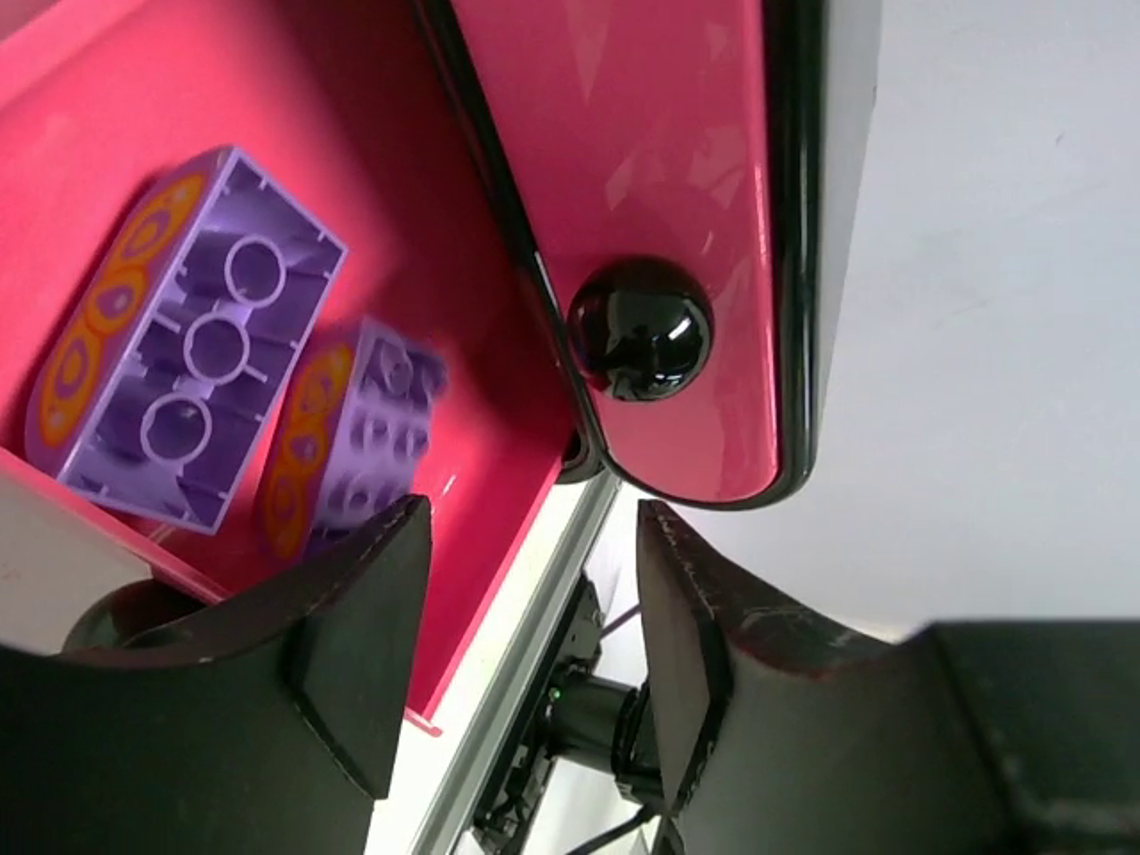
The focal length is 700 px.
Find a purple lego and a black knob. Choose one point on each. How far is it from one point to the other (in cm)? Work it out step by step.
Purple lego: at (168, 369), depth ≈ 11.7 cm
Black knob: at (638, 325), depth ≈ 14.0 cm
Gap across the image ≈ 8.3 cm
Depth gap = 14.0 - 11.7 = 2.3 cm
Straight-line distance = sqrt(gap across the image^2 + depth gap^2) = sqrt(8.3^2 + 2.3^2) = 8.6 cm
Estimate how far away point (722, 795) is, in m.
0.073
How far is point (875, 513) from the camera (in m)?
0.663
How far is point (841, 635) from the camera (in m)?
0.076
